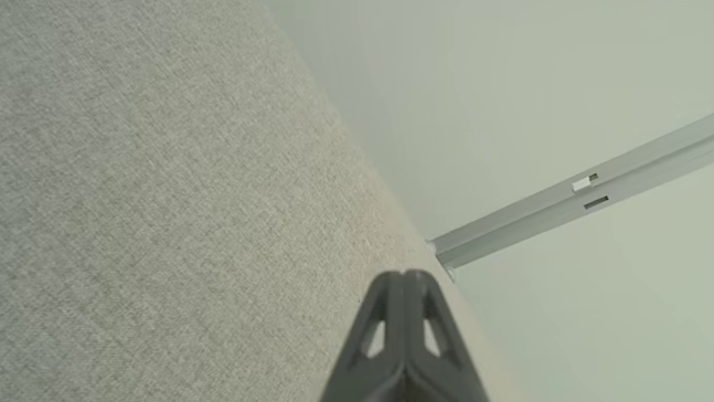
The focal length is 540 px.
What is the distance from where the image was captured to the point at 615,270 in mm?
738

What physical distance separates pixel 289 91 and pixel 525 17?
0.357 meters

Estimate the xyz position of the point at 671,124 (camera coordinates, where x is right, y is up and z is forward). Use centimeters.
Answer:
(36.0, 8.8, 60.9)

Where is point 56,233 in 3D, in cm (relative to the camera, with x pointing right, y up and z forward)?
(-9.1, -1.0, 16.9)

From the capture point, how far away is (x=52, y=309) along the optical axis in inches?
6.17

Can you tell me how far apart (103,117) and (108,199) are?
3.4 centimetres

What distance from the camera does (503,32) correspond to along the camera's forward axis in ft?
1.979

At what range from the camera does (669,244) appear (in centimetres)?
69.9

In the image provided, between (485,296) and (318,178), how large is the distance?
571 millimetres

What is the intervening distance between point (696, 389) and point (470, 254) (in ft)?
1.447

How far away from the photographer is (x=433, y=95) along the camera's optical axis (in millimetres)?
661

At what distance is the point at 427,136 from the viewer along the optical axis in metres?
0.692

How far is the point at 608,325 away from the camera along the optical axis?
789mm

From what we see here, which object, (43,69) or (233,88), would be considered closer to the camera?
(43,69)

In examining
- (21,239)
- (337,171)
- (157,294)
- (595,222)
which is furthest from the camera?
(595,222)

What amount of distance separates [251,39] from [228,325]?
7.32 inches

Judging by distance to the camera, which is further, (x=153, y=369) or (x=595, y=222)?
(x=595, y=222)

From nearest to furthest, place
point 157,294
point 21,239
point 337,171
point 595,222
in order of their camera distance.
point 21,239 < point 157,294 < point 337,171 < point 595,222

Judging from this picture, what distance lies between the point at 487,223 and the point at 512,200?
0.052 metres

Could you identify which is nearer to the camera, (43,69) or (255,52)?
(43,69)

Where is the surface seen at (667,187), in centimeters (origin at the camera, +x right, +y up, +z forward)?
(38.8, 1.8, 66.0)

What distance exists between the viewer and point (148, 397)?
0.546 ft

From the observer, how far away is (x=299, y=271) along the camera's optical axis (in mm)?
259
